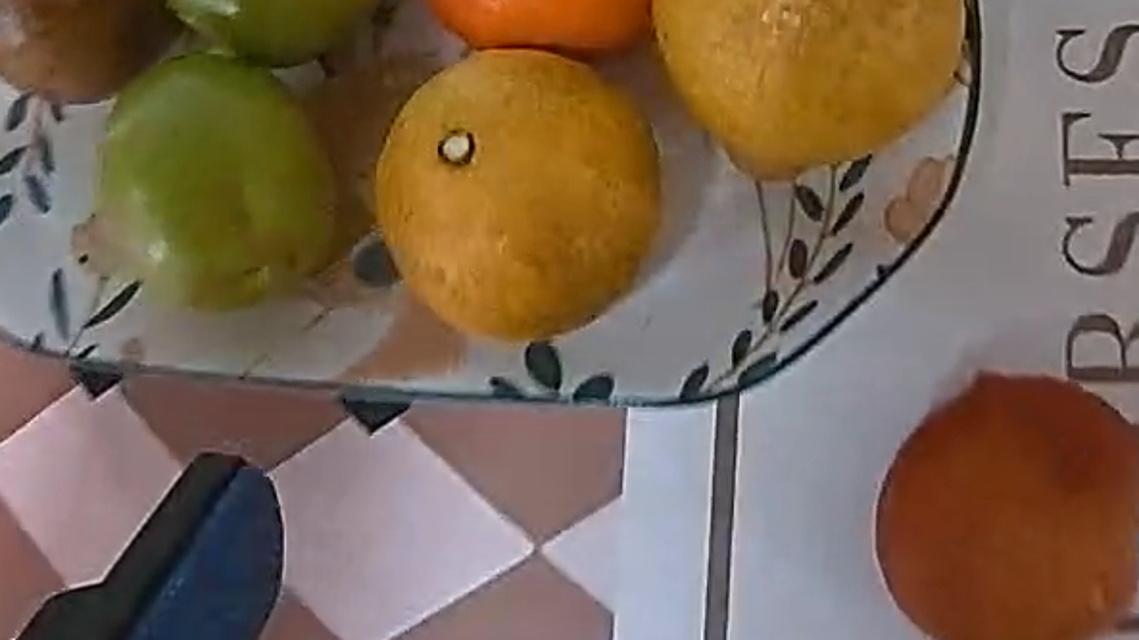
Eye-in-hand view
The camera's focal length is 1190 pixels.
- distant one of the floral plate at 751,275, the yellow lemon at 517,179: The floral plate.
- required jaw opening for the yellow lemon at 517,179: 5.4 cm.
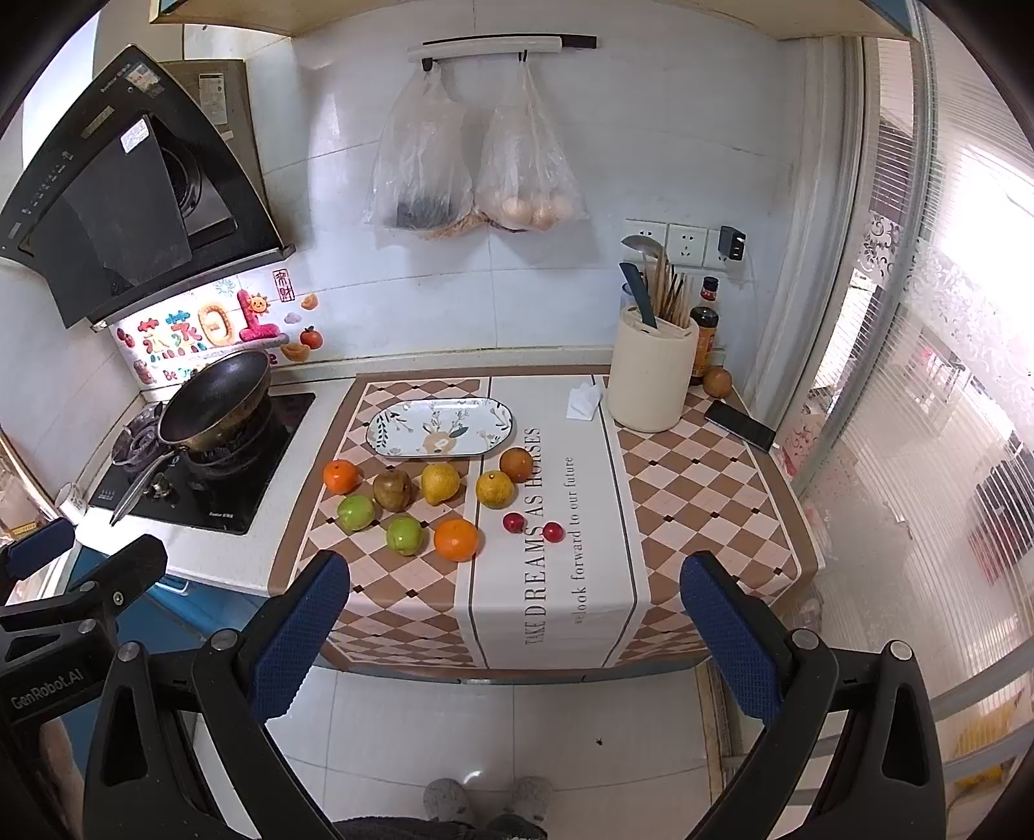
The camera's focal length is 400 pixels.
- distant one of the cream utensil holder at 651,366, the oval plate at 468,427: The oval plate.
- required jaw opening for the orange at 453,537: 6.3 cm.
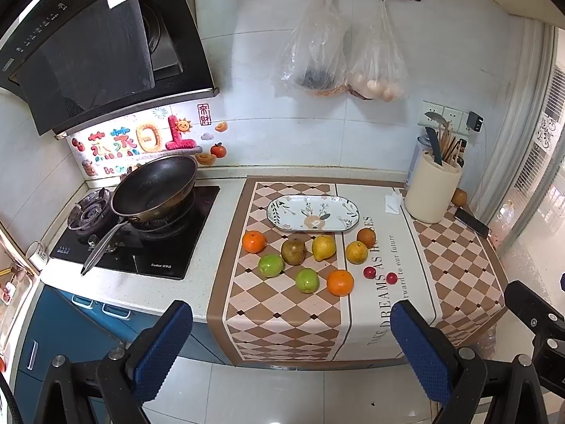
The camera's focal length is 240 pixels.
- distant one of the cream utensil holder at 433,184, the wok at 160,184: The wok.
